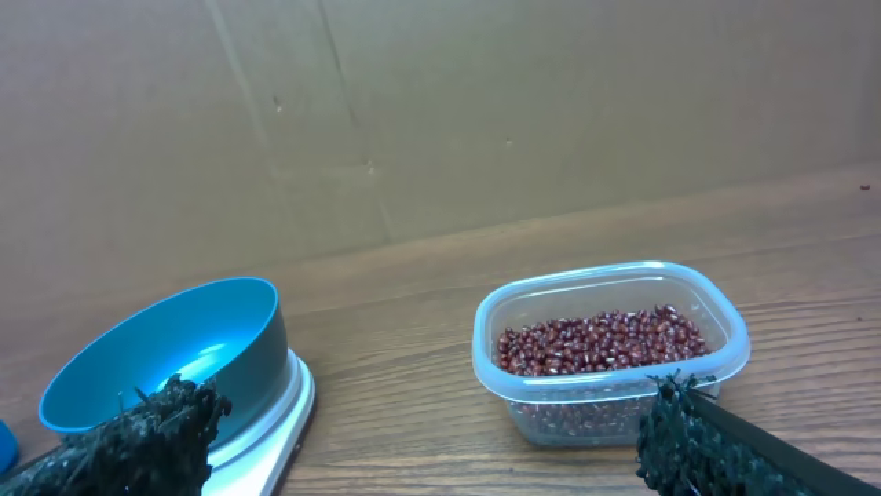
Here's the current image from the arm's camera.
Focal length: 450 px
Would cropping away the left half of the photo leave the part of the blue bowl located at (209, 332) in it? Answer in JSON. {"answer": "no"}
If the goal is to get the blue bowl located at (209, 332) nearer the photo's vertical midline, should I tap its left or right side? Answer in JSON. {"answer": "left"}
